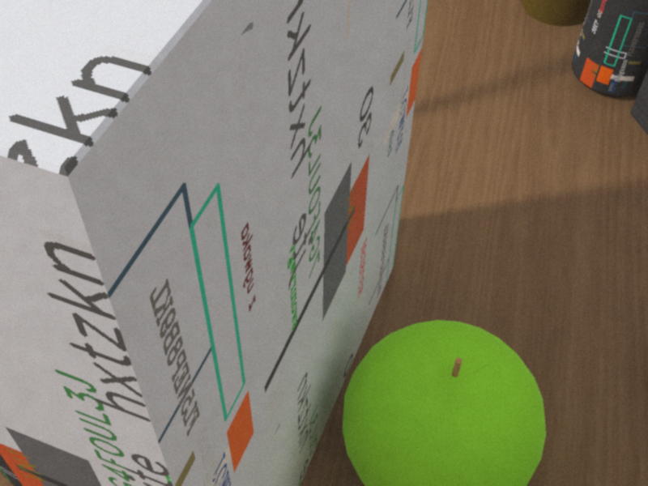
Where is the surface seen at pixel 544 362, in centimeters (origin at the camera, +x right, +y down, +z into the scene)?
(10.9, 5.9, 39.8)

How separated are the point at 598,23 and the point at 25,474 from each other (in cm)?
41.3

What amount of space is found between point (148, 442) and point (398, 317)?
25.4cm

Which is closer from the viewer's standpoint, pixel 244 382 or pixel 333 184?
pixel 244 382

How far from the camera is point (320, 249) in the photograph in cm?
25.8

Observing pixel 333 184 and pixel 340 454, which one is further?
pixel 340 454

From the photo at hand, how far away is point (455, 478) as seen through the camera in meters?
0.297

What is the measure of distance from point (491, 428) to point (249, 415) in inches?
4.16

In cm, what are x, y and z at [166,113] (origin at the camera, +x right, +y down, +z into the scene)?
(-2.5, -2.0, 12.8)

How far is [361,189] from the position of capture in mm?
291

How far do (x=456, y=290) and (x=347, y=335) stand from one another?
0.294ft

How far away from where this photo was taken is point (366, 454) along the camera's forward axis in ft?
1.021

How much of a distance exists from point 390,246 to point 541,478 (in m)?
0.128

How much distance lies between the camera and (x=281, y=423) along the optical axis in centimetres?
28.0

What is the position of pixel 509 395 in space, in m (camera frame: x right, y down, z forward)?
(0.070, 0.058, 0.306)

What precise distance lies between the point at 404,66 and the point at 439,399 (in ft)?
0.407

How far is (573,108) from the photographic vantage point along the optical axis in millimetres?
515

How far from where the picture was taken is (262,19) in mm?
154

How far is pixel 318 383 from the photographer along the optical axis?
326mm

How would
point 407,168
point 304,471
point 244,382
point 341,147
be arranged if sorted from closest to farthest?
point 244,382, point 341,147, point 304,471, point 407,168

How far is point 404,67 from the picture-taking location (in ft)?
0.982

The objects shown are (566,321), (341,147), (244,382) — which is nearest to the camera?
(244,382)

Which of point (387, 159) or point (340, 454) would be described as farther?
point (340, 454)
